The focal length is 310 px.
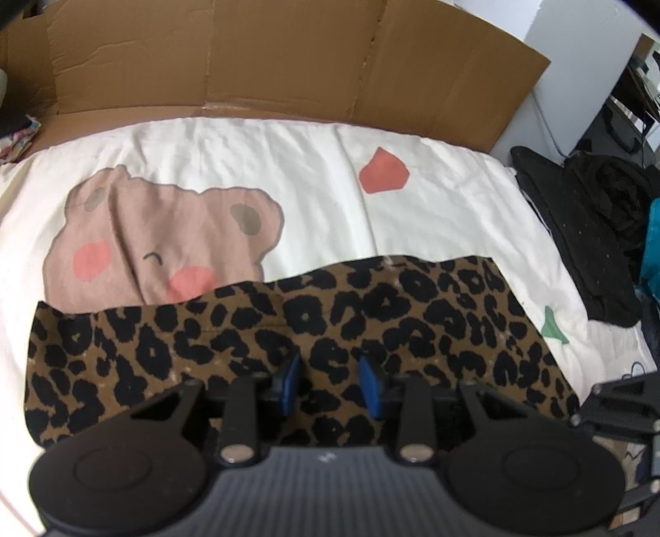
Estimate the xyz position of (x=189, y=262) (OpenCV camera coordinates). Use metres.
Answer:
(-0.090, -0.021, 0.189)

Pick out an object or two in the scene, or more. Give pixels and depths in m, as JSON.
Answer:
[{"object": "leopard-print garment", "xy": [289, 343], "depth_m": 0.153}, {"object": "white bedspread", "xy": [289, 165], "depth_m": 0.264}]

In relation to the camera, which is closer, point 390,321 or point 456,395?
point 456,395

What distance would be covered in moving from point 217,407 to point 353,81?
1.308ft

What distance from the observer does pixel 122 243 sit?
0.594ft

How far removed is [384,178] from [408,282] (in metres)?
0.154

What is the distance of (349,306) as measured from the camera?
0.540 ft

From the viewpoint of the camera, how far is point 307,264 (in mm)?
212

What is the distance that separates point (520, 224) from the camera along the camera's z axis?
0.305m

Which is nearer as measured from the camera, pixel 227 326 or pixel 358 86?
pixel 227 326

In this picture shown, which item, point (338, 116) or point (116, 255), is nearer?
point (116, 255)

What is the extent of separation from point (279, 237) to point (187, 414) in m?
0.164

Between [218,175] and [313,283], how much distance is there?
0.147m

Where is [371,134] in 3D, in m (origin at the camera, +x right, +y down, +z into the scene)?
(0.056, -0.193, 0.327)

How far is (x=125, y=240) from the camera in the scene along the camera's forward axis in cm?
18.3

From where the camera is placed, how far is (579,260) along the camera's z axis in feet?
0.900

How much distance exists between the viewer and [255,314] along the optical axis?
154mm

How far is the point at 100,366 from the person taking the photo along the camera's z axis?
134mm
